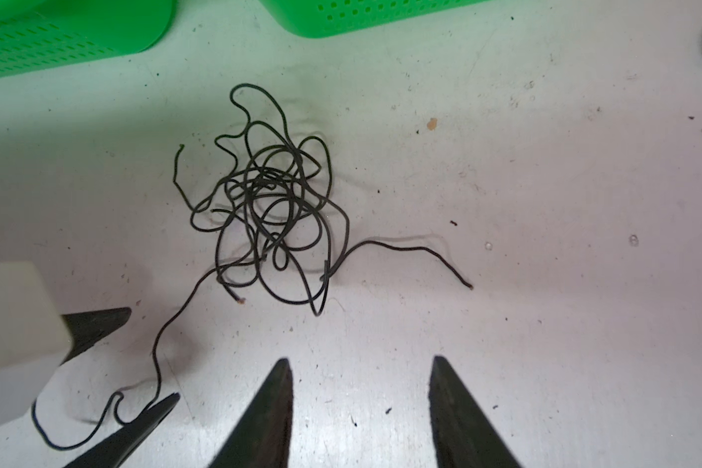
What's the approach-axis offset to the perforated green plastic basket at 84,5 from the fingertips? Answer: roughly 5.7 inches
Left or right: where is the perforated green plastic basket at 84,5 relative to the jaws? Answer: left
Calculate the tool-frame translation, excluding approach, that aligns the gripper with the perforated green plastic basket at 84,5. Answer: left by 5.7 inches; up by 3.5 inches
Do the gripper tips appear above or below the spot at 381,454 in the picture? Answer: above
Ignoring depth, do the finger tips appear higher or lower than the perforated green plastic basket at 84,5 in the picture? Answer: lower
